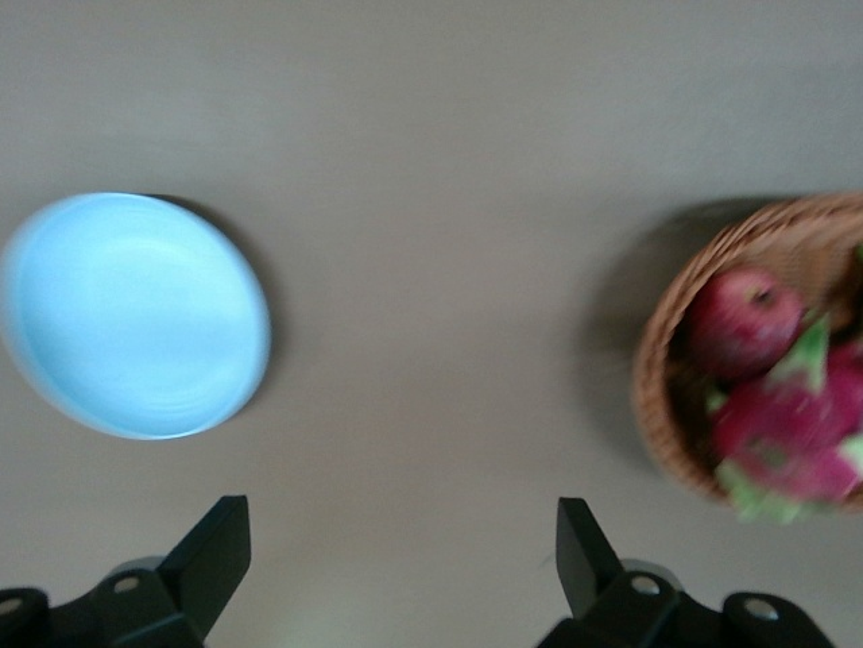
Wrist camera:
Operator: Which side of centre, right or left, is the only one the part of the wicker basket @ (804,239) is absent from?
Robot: left
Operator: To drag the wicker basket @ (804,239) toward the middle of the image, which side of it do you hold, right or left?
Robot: left
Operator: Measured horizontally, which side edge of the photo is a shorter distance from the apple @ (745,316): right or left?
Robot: right
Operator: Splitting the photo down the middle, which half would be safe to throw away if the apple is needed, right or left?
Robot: left
